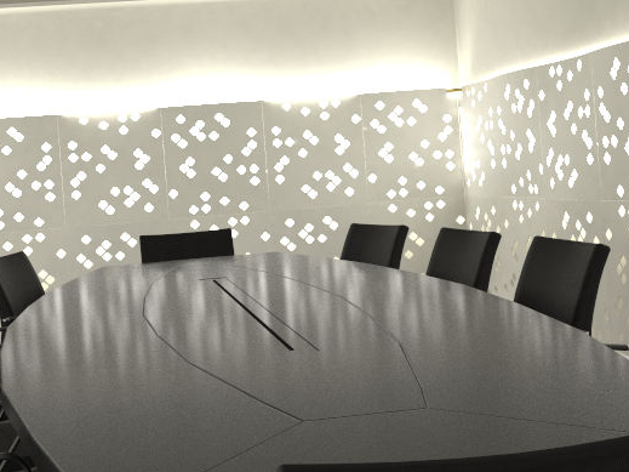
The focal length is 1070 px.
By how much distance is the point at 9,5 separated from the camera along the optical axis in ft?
19.3

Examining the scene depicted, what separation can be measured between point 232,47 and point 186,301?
142 inches

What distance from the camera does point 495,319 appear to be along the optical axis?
2309mm

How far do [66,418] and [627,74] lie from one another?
339cm

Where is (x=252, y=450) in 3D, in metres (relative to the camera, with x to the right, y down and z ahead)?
(-0.08, 0.27, 1.37)

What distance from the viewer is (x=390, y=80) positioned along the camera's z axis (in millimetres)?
6576

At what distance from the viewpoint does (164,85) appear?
6.30 meters

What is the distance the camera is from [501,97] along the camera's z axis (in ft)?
19.0

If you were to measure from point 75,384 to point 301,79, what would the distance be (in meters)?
4.74

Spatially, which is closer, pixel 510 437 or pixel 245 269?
pixel 510 437

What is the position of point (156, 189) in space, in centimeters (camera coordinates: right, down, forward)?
(-94, -27, 633)

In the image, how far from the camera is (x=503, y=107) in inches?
228

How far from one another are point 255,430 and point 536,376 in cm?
49

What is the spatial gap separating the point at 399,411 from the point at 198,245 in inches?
130

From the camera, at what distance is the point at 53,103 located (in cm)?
619

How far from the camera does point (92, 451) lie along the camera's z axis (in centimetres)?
141

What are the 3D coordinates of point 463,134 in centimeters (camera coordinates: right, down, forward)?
(89, -61, 647)

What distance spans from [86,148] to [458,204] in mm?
2244

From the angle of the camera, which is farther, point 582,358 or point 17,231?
point 17,231

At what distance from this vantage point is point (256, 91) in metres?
6.42

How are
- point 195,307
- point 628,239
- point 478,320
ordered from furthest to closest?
1. point 628,239
2. point 195,307
3. point 478,320

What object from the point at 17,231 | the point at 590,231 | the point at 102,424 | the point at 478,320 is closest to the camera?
the point at 102,424
